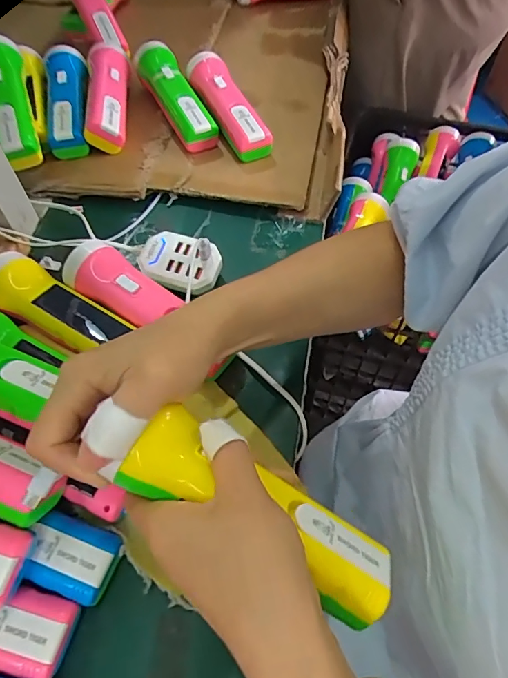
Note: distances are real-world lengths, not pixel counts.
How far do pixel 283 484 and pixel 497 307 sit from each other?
15.2 centimetres

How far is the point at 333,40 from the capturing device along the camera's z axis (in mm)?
617

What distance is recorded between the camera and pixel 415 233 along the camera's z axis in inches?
11.59

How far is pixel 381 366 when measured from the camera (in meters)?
0.677

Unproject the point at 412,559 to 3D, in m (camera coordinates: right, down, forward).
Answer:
(0.095, 0.132, 0.268)

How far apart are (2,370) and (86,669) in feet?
0.631

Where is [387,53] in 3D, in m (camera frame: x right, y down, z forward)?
(0.200, -0.427, 0.671)

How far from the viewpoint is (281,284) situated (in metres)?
0.296

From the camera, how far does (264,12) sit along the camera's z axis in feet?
2.354

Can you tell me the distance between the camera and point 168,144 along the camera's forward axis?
539mm

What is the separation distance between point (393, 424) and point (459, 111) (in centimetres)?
92.8

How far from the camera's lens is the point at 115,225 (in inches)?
18.75

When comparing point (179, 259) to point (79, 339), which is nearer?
point (79, 339)

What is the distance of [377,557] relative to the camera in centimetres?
23.3

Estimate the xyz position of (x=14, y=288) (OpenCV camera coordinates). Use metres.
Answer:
(-0.197, -0.041, 0.369)

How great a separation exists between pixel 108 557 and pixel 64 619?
0.126 feet

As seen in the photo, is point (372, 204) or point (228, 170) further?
point (372, 204)

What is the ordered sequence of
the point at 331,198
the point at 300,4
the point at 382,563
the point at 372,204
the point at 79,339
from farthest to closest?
the point at 300,4 → the point at 372,204 → the point at 331,198 → the point at 79,339 → the point at 382,563

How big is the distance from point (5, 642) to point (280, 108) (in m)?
0.604

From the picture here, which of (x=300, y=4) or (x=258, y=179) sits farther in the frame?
(x=300, y=4)

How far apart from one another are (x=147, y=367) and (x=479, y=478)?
172 millimetres

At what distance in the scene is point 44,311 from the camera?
36.8cm

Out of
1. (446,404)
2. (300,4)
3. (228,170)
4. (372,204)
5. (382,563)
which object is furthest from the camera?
(300,4)
